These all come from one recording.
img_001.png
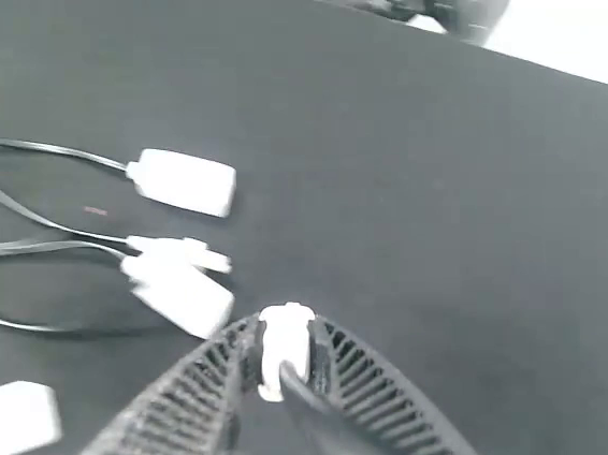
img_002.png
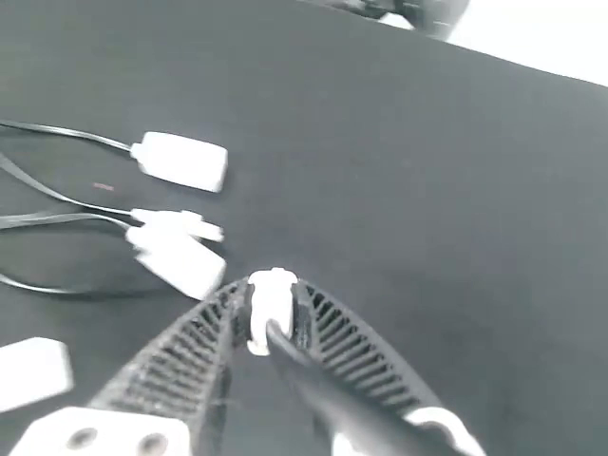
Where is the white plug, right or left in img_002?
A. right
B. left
B. left
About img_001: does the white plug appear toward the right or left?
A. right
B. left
B. left
